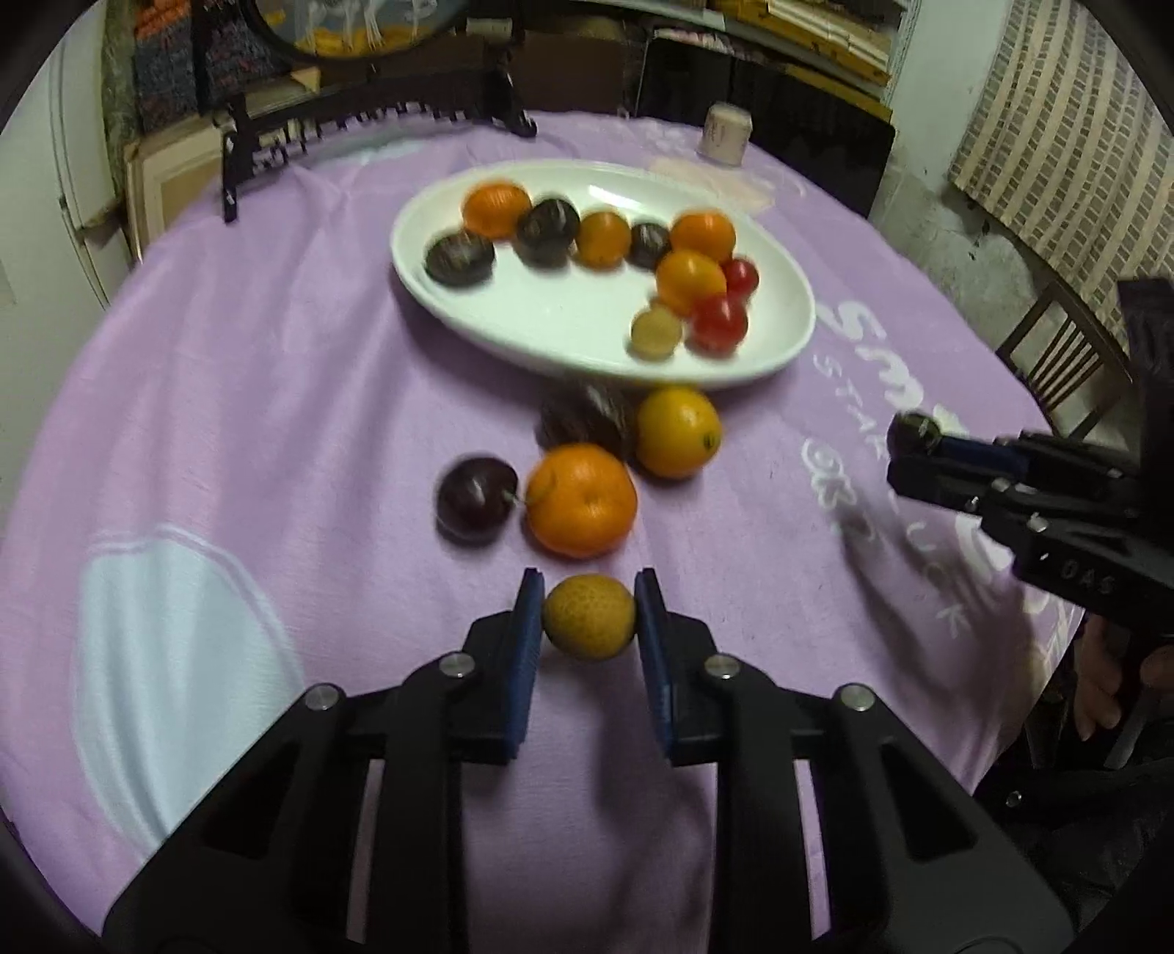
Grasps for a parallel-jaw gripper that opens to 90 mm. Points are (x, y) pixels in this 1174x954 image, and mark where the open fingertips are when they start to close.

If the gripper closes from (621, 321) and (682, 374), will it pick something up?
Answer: Yes

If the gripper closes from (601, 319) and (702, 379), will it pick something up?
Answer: Yes

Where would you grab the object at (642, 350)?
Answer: [[609, 329], [695, 359]]

